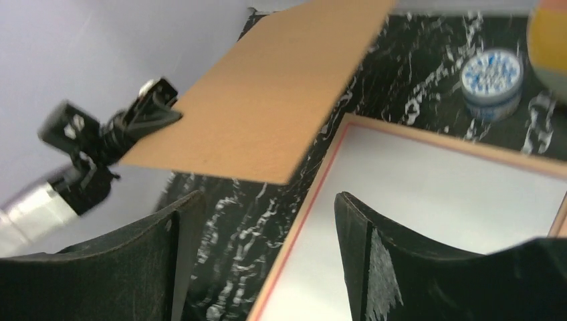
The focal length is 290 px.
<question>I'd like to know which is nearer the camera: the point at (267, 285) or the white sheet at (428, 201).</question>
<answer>The white sheet at (428, 201).</answer>
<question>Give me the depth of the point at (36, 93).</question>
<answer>603 mm.</answer>
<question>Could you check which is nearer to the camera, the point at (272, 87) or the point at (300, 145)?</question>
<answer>The point at (300, 145).</answer>
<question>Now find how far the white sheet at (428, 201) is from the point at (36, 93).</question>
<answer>778 mm.</answer>
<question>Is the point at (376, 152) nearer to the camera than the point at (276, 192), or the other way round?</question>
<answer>The point at (376, 152).</answer>
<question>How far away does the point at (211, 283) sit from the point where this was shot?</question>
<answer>623 mm.</answer>
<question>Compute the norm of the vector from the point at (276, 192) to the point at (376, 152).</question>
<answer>212 mm.</answer>
